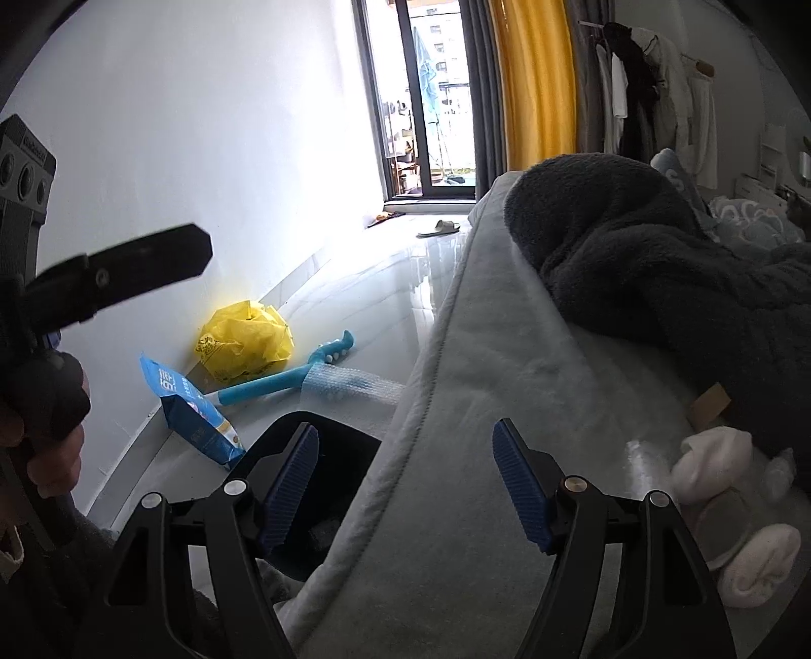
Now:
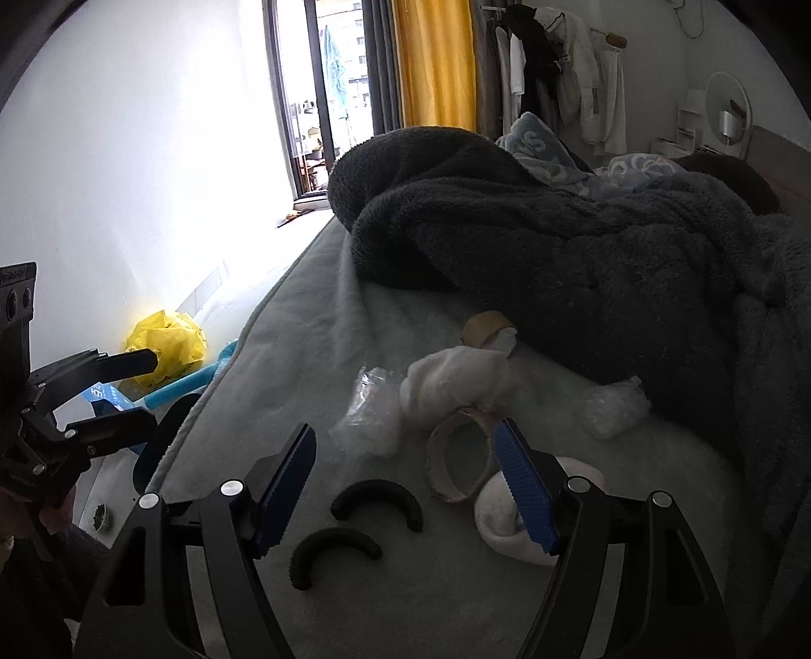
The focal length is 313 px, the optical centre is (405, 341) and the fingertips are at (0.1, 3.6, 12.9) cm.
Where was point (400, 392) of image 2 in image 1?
[676, 469]
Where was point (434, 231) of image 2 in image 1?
[673, 289]
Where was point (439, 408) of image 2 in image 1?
[717, 488]
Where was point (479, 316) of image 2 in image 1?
[713, 388]
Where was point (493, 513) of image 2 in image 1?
[747, 575]
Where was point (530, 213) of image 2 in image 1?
[731, 279]
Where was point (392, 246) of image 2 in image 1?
[617, 291]
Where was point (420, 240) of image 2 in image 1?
[655, 295]
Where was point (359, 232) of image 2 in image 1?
[584, 268]
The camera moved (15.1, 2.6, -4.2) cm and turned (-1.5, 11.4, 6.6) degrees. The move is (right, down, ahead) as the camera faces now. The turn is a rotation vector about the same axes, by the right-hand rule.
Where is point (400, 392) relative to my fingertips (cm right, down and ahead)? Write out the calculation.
Same point in image 1: (676, 469)
Lens distortion: too large to triangulate
Estimated depth ≈ 19.4 cm
Right of the camera = (x - centre x) · depth / focal length = (400 - 405) · 19.4 / 313 = -0.3 cm
Down from the camera = (y - centre y) · depth / focal length = (392 - 341) · 19.4 / 313 = 3.2 cm
Offset = (right, down, depth) - fingertips = (-0.3, 3.2, 19.4) - (0.1, 3.6, 12.9) = (-0.4, -0.4, 6.5) cm
Between the fingers? no
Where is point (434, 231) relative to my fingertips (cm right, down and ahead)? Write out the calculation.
Same point in image 1: (673, 289)
Lens distortion: too large to triangulate
Estimated depth ≈ 26.5 cm
Right of the camera ≈ 2.6 cm
Down from the camera ≈ -9.8 cm
Offset = (right, down, depth) - fingertips = (2.6, -9.8, 26.5) - (0.1, 3.6, 12.9) = (2.5, -13.4, 13.6) cm
Between the fingers? no
